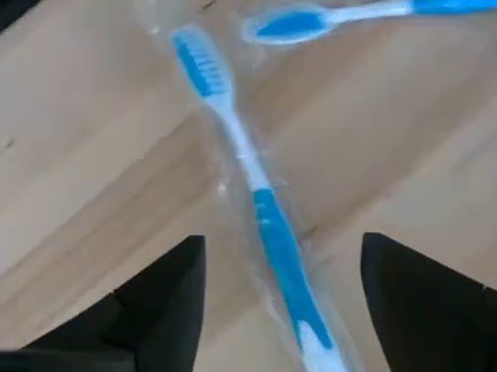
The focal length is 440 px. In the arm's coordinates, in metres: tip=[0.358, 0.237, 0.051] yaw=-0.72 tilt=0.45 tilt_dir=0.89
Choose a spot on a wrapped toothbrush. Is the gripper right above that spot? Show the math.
Wrapped toothbrush: at (266, 219)
Where the gripper would land: (282, 245)
Error right in the picture ≈ -0.006 m
Error up in the picture ≈ 0.010 m
Picture right, in the arm's axes = (cos(yaw), sin(yaw)) = (cos(-0.72), sin(-0.72)) = (0.752, -0.659)
Picture up, in the arm's axes = (-sin(yaw), cos(yaw)) = (0.659, 0.752)
Move = error right · picture right + error up · picture up = -0.006 · (0.752, -0.659) + 0.010 · (0.659, 0.752) = (0.002, 0.011) m
New position = tip + move = (0.358, 0.237) + (0.002, 0.011) = (0.360, 0.248) m
Distance to move = √(0.002² + 0.011²) = 0.011 m
Lined up (within 0.02 m)? 0.011 < 0.02, so yes
